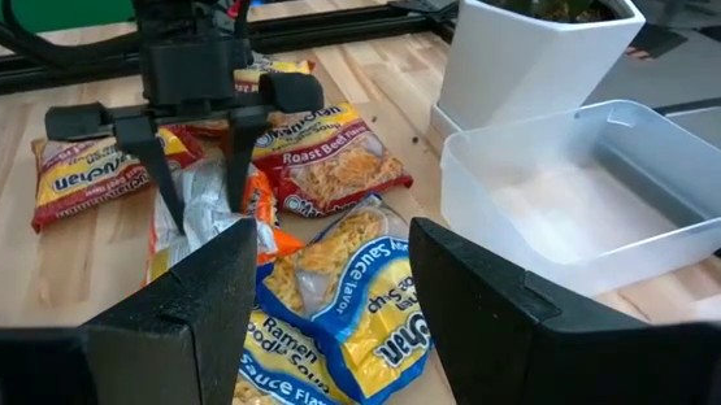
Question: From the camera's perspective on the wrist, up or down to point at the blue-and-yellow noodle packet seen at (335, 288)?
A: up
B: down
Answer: B: down

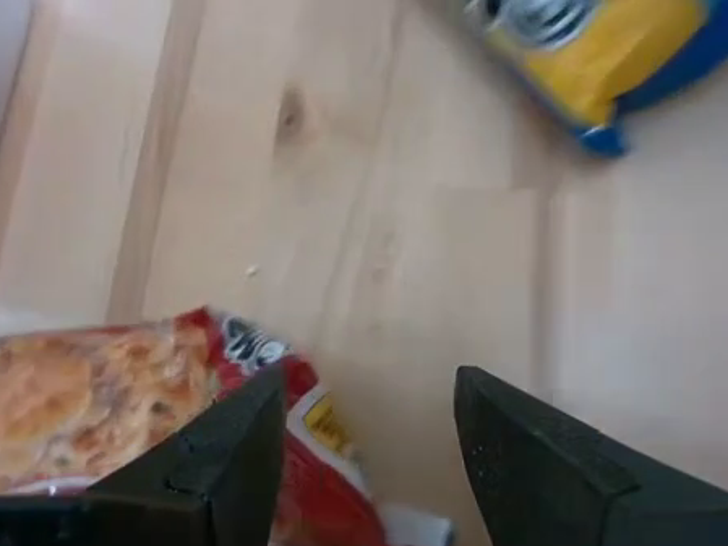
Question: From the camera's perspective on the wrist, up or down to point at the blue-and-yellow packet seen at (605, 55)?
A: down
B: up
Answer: B: up

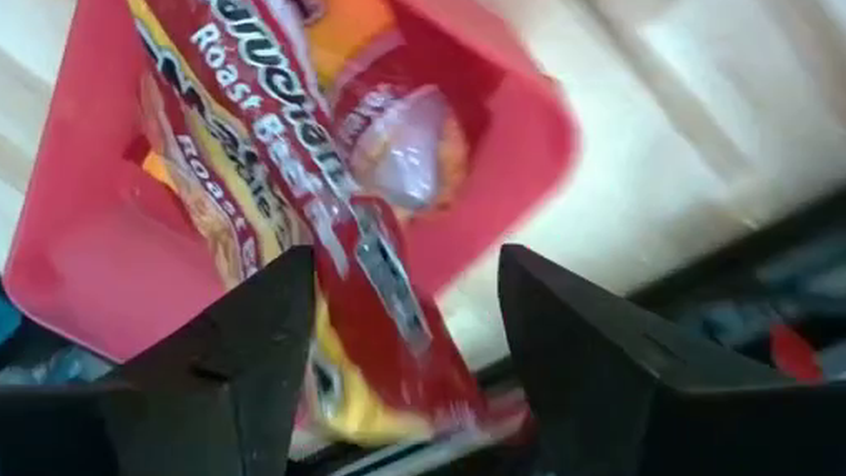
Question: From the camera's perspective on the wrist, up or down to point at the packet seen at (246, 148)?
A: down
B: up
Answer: B: up

